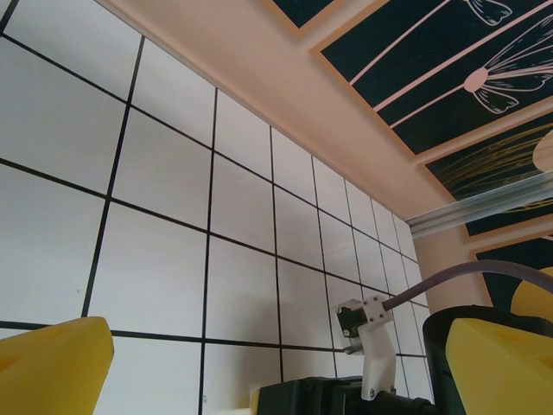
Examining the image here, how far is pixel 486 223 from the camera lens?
0.782 m

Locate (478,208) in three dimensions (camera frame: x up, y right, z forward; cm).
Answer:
(0.1, 47.2, 78.8)

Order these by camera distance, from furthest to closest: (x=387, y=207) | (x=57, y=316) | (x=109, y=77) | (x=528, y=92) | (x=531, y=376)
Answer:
(x=387, y=207)
(x=528, y=92)
(x=109, y=77)
(x=57, y=316)
(x=531, y=376)

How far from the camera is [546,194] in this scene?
2.345 ft

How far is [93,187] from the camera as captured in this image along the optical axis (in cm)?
26.4

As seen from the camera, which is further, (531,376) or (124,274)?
(124,274)

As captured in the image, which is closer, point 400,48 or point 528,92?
point 400,48

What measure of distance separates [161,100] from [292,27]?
179 mm

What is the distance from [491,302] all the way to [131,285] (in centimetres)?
75.1

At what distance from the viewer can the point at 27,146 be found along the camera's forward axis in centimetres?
23.8

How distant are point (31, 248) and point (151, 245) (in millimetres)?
86

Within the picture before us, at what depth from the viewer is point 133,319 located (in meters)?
0.252

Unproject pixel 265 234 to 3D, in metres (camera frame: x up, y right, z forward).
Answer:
(-0.030, -0.011, 0.402)

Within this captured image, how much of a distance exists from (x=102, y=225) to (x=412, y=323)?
58.2 centimetres

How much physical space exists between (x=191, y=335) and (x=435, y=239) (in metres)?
0.734

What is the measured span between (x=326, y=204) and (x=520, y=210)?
504 mm

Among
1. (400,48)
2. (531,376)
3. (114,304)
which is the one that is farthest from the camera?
(400,48)

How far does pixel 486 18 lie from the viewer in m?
0.400

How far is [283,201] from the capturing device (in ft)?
1.491

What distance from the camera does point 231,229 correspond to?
362 millimetres

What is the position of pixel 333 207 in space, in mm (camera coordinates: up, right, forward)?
(4, 95, 558)

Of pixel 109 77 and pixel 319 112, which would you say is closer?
pixel 109 77

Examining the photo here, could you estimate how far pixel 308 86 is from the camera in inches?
18.79
